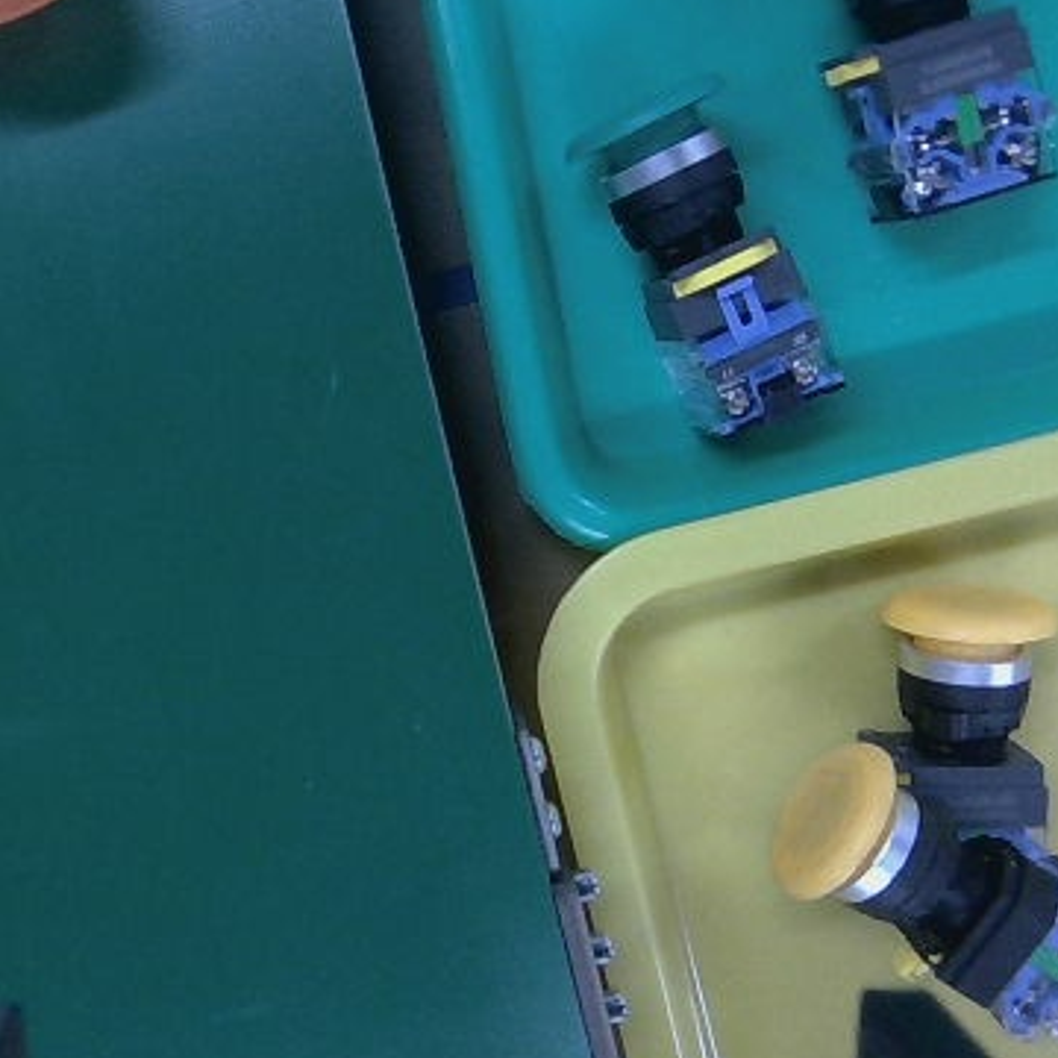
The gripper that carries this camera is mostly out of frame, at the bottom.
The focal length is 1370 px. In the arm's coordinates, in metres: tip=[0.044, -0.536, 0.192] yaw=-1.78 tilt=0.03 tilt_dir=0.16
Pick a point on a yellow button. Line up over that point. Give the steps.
Yellow button: at (839, 815)
Where the gripper would land: (398, 765)
Offset right in the picture ≈ 0.097 m
Offset up in the picture ≈ -0.017 m
Picture right, in the arm's axes = (cos(yaw), sin(yaw)) = (cos(-1.78), sin(-1.78)) = (-0.208, -0.978)
Picture up, in the arm's axes = (-sin(yaw), cos(yaw)) = (0.978, -0.208)
Move = offset right × picture right + offset up × picture up = 0.097 × (-0.208, -0.978) + (-0.017) × (0.978, -0.208) = (-0.037, -0.091) m
New position = tip + move = (0.044, -0.536) + (-0.037, -0.091) = (0.007, -0.627) m
Distance to move = √((-0.037)² + (-0.091)²) = 0.098 m
Lined up to begin with (within 0.02 m)? 0.098 ≥ 0.02, so no
